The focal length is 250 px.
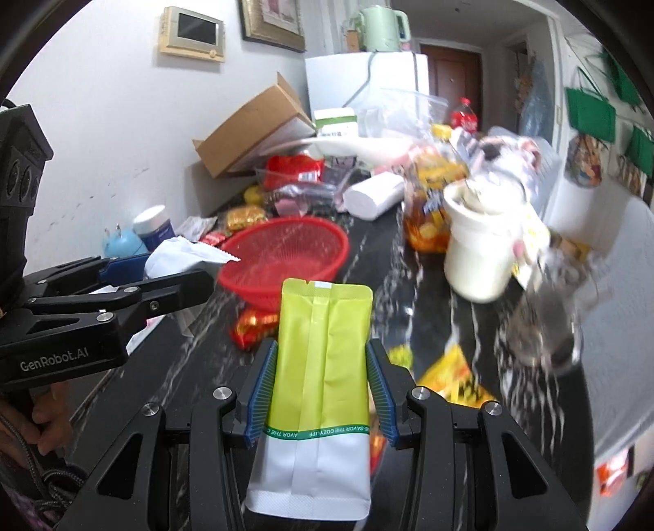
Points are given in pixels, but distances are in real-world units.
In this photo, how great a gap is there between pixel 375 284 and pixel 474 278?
0.135m

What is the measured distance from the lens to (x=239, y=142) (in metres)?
0.445

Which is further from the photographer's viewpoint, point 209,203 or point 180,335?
point 209,203

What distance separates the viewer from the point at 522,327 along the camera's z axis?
0.203 metres

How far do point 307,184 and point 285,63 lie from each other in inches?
30.38

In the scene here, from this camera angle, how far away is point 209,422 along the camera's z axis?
6.0 cm

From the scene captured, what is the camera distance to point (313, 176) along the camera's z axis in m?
0.520

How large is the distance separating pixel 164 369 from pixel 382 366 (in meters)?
0.282

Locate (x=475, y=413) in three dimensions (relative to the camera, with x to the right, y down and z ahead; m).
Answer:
(0.052, 0.046, 0.065)

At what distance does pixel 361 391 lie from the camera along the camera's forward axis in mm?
104

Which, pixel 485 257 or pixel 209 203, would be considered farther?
pixel 209 203

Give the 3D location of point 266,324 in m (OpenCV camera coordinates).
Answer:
(-0.059, 0.049, 0.264)

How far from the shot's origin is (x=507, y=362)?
217 millimetres

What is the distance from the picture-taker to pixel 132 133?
0.335 m

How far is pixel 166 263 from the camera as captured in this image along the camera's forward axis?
0.125 m

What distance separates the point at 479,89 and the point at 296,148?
368.3 centimetres

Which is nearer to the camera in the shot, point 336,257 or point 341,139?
point 336,257
